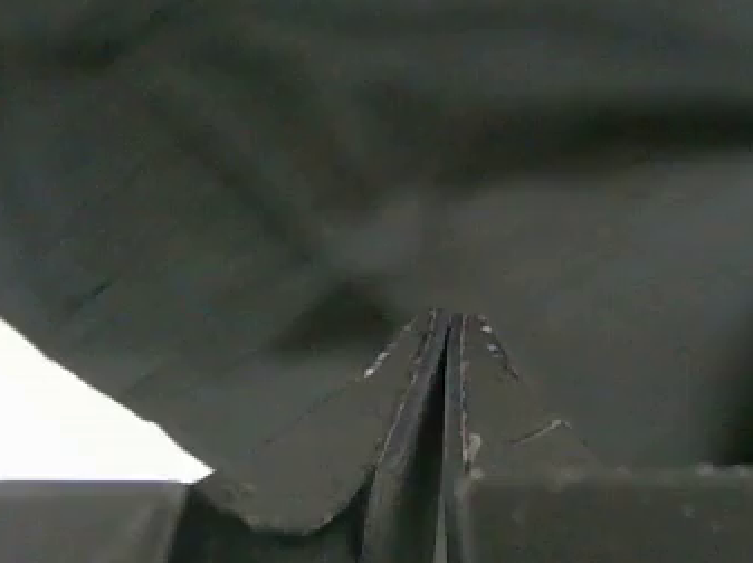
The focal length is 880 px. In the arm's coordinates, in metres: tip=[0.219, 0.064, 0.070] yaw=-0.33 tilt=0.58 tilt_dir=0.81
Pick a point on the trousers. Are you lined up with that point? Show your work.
Trousers: at (445, 48)
Spot straight below the gripper: (400, 215)
Error right in the picture ≈ 0.012 m
Error up in the picture ≈ 0.038 m
Picture right, in the arm's axes = (cos(yaw), sin(yaw)) = (cos(-0.33), sin(-0.33)) = (0.946, -0.324)
Picture up, in the arm's axes = (-sin(yaw), cos(yaw)) = (0.324, 0.946)
Move = error right · picture right + error up · picture up = 0.012 · (0.946, -0.324) + 0.038 · (0.324, 0.946) = (0.024, 0.032) m
Goal = tip + move = (0.219, 0.064) + (0.024, 0.032) = (0.243, 0.096) m
Length of the move = √(0.024² + 0.032²) = 0.040 m
Lined up (within 0.02 m)? 0.040 ≥ 0.02, so no
